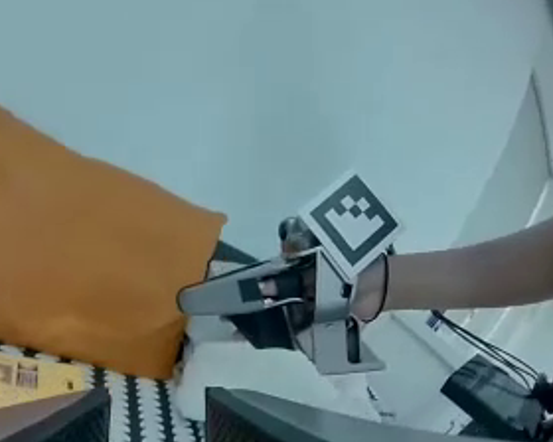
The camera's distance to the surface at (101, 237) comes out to 42.6 cm.
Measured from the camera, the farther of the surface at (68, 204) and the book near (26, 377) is the surface at (68, 204).
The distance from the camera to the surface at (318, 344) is 25.5 cm.
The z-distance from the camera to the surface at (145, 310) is 47.8 cm.
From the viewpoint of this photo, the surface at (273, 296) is 25.4 cm away.
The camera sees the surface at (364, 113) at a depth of 87.2 cm.
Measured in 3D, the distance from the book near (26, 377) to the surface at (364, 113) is 98.4 cm.
